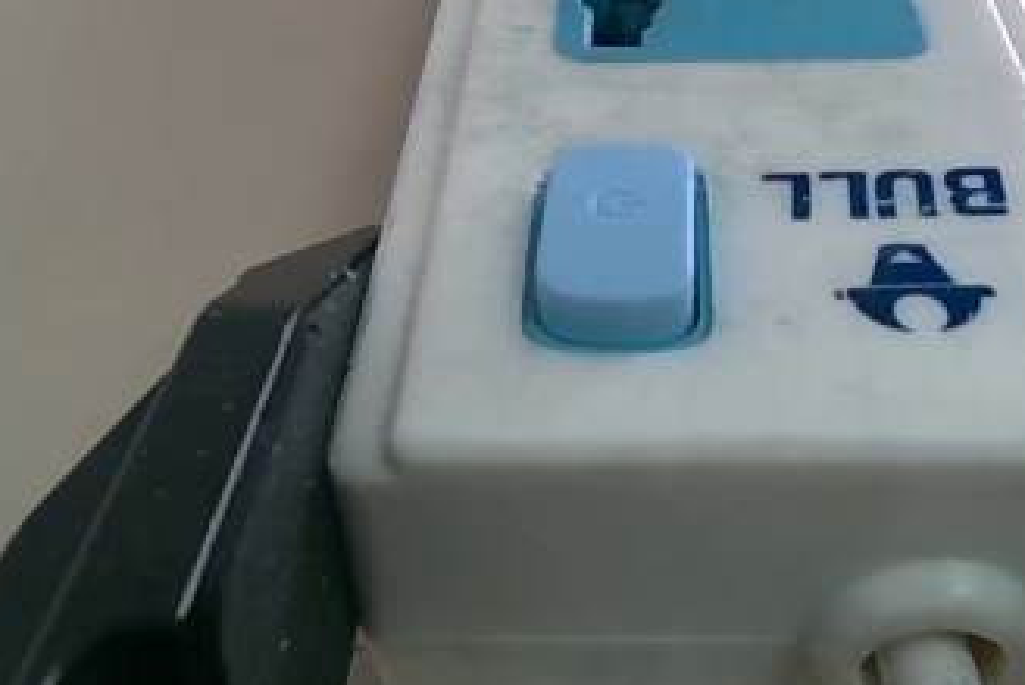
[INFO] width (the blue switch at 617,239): 11 mm.
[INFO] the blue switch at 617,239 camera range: 85 mm.
